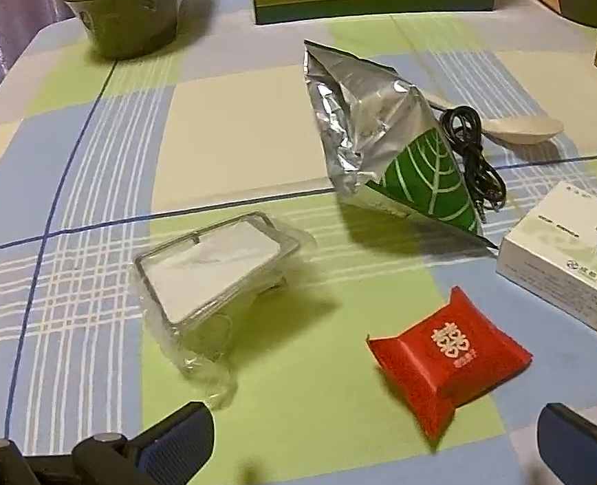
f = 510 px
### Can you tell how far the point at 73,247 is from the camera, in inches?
11.3 inches.

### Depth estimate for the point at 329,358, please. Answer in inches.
8.7 inches.

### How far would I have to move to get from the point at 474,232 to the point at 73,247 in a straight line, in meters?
0.229 meters.

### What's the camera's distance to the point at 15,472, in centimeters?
7.6 centimeters.

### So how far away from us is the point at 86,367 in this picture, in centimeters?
22.7 centimeters.

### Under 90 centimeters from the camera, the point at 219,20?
Yep.

